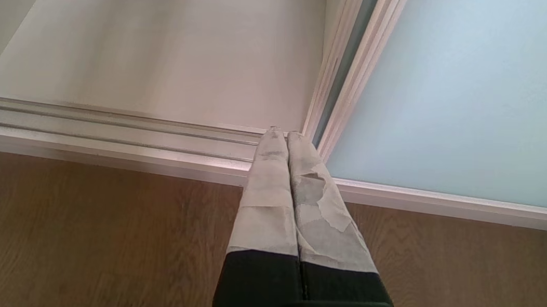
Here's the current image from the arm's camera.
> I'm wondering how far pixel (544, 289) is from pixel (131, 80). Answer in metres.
0.937 m
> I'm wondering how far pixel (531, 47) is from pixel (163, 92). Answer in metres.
0.601 m
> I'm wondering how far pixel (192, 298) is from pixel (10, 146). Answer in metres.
0.490 m
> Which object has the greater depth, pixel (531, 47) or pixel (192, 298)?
pixel (192, 298)
